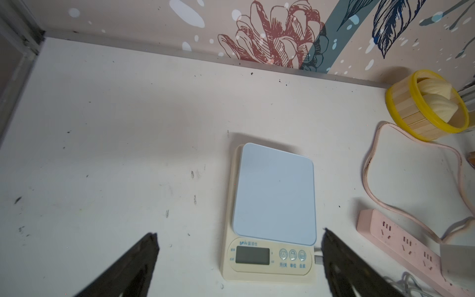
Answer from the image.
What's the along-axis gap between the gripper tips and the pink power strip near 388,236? About 12.1 cm along the axis.
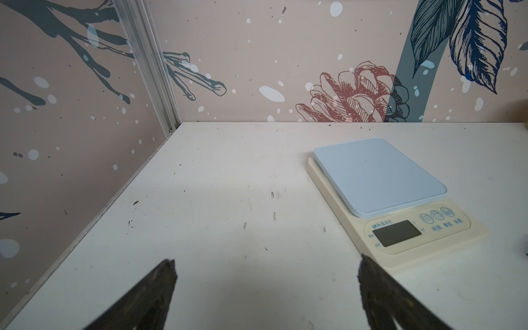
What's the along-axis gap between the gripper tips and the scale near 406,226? About 8.9 cm along the axis.
